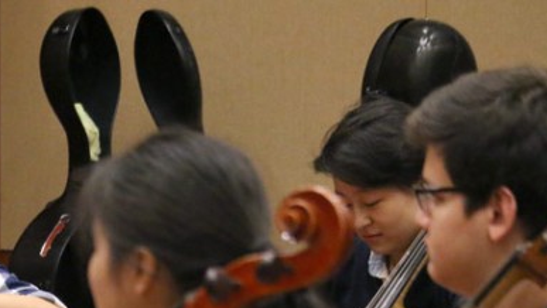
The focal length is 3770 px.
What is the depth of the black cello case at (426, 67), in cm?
799.6
